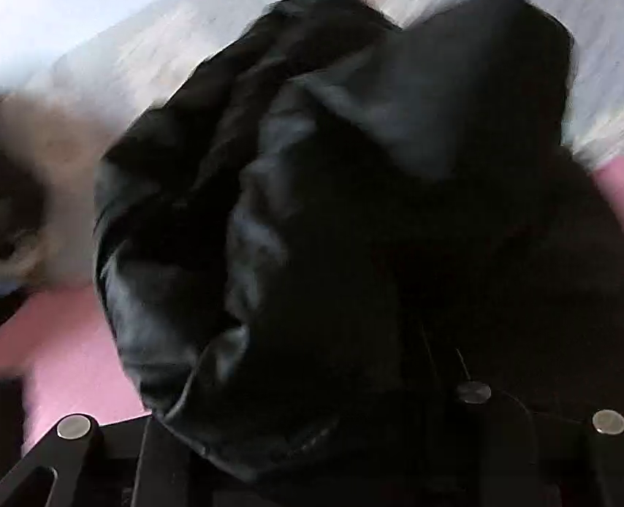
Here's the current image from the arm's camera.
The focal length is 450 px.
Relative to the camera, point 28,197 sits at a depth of 76.8 centimeters.
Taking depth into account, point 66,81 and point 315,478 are 80.3 centimeters apart.
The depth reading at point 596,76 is 45.1 centimeters.
